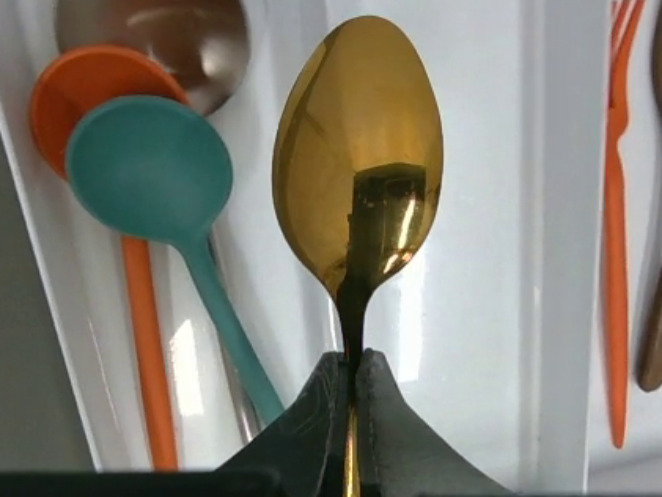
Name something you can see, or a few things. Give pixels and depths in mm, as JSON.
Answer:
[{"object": "brown spoon", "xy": [153, 0], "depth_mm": 153}, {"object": "tray", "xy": [499, 145], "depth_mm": 210}, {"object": "gold spoon", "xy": [357, 128], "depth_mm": 123}, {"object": "teal spoon", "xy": [150, 169], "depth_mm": 163}, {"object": "orange spoon", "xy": [90, 82], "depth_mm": 157}]

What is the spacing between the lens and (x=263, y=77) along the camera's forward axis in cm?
18.8

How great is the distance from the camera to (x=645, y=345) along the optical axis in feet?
0.793

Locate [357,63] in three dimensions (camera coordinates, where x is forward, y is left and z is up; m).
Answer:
(0.126, -0.005, 0.037)

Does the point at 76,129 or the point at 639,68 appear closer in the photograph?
the point at 76,129

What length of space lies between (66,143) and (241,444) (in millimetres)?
116

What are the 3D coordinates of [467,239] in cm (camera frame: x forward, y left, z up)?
(21.6, -4.8, 0.3)

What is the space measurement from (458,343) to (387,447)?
0.481 feet

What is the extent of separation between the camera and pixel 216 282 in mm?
189

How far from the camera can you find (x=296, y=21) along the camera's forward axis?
0.186 metres

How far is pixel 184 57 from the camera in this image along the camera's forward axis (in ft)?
0.529

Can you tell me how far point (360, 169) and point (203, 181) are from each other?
2.50 inches

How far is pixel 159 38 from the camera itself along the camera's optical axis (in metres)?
0.157

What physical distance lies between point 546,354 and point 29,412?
18.7 cm

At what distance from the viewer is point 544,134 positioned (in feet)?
0.691

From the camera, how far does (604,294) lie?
9.17 inches

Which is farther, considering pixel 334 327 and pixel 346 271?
pixel 334 327

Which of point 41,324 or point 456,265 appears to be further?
point 456,265
